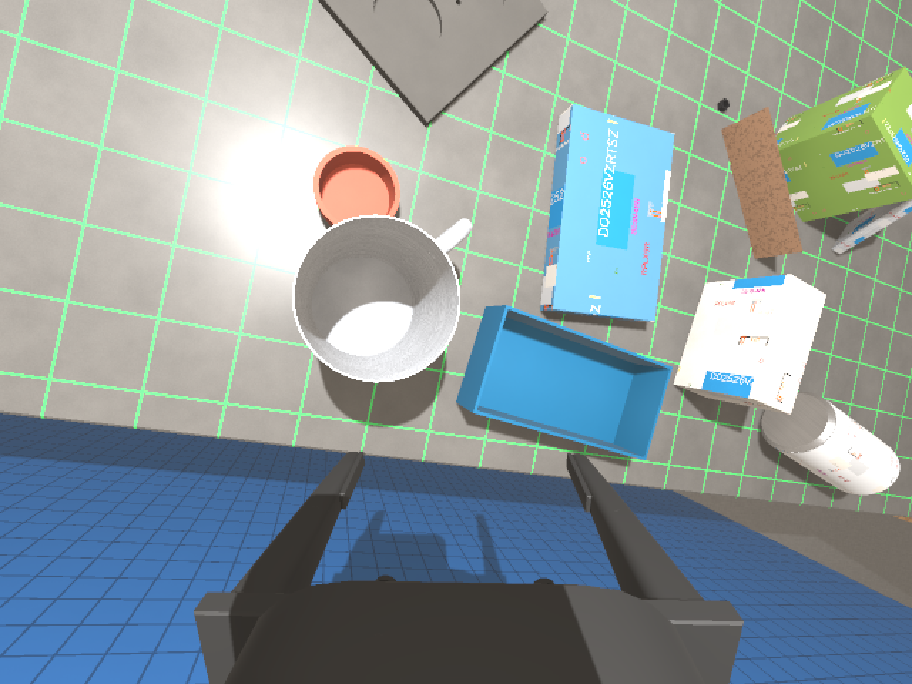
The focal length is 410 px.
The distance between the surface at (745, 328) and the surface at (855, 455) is 184 millimetres.
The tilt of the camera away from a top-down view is 17°.
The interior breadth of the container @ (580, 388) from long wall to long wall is 78 millimetres.
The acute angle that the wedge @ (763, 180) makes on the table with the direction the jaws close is 68°.
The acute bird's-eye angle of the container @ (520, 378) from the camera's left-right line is 18°.
